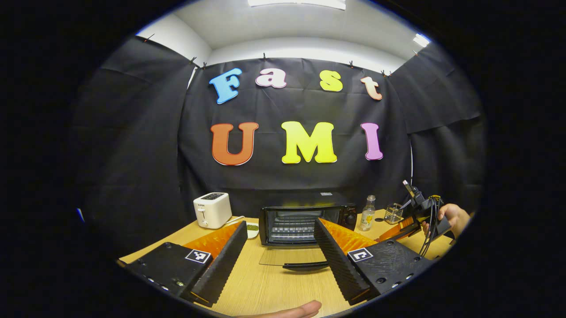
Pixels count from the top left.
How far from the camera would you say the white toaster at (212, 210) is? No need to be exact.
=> 51 centimeters.
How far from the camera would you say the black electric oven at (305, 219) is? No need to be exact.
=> 58 centimeters.
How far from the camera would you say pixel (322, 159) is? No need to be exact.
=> 79 centimeters.
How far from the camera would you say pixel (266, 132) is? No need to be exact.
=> 81 centimeters.
